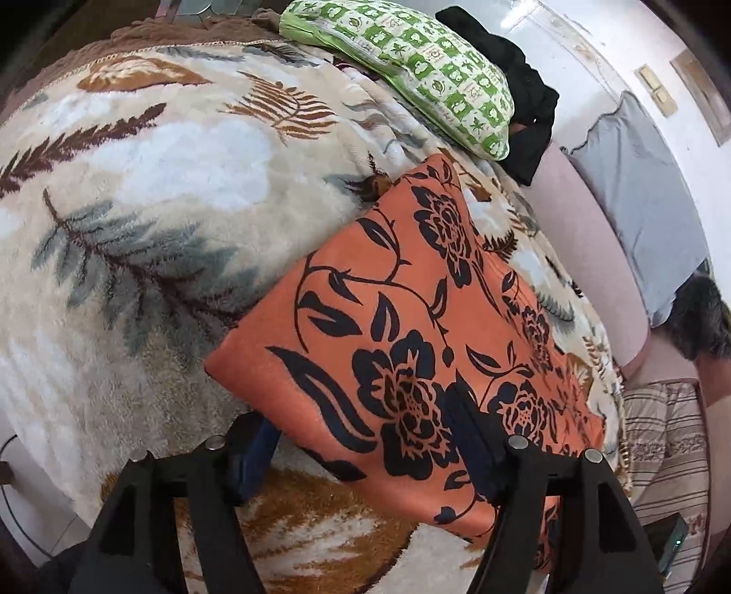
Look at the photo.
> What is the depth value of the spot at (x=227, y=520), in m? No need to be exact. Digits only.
0.05
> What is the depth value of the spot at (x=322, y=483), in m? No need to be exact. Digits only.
0.11
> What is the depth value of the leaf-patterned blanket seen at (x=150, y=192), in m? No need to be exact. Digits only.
0.11
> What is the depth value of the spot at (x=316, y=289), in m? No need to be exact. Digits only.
0.11
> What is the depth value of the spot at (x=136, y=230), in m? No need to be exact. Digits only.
0.10
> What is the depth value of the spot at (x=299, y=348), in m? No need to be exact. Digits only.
0.10
